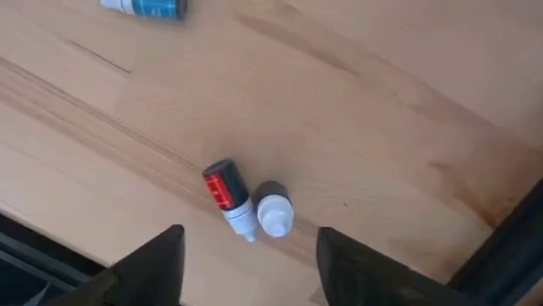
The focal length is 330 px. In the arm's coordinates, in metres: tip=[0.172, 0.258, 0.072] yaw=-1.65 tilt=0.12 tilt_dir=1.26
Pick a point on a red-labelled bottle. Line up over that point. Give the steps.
Red-labelled bottle: at (228, 196)
Where the gripper would land: (260, 166)
Error right in the image ≈ -0.016 m
Error up in the image ≈ -0.012 m
Image right, in the arm's axes = (cos(yaw), sin(yaw)) = (cos(-1.65), sin(-1.65)) = (-0.079, -0.997)
Image up, in the arm's axes = (-sin(yaw), cos(yaw)) = (0.997, -0.079)
Move = error right * image right + error up * image up = -0.016 * (-0.079, -0.997) + (-0.012) * (0.997, -0.079) = (-0.011, 0.017) m
Target = tip + move = (0.172, 0.258) + (-0.011, 0.017) = (0.161, 0.275) m
Distance to move = sqrt((-0.011)^2 + 0.017^2) = 0.02025 m
Lined up before moving (within 0.02 m)? 0.02025 >= 0.02, so no
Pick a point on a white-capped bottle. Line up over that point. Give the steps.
White-capped bottle: at (274, 211)
Where the gripper would land: (260, 166)
Error right in the image ≈ 0.008 m
Error up in the image ≈ -0.015 m
Image right, in the arm's axes = (cos(yaw), sin(yaw)) = (cos(-1.65), sin(-1.65)) = (-0.079, -0.997)
Image up, in the arm's axes = (-sin(yaw), cos(yaw)) = (0.997, -0.079)
Move = error right * image right + error up * image up = 0.008 * (-0.079, -0.997) + (-0.015) * (0.997, -0.079) = (-0.016, -0.007) m
Target = tip + move = (0.172, 0.258) + (-0.016, -0.007) = (0.156, 0.251) m
Distance to move = sqrt((-0.016)^2 + (-0.007)^2) = 0.017 m
Lined up before moving (within 0.02 m)? 0.017 < 0.02, so yes
